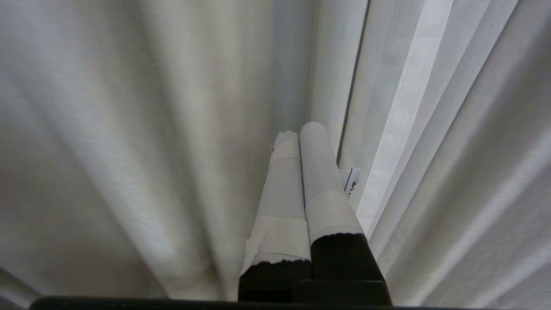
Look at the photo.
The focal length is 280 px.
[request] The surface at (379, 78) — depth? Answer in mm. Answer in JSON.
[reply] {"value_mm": 332}
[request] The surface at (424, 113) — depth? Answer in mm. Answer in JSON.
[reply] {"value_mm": 363}
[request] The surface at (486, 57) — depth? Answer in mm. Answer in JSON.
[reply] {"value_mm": 320}
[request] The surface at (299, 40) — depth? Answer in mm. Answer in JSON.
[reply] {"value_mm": 371}
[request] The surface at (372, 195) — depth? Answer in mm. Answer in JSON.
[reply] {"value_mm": 458}
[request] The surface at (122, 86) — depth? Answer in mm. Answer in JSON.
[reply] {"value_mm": 387}
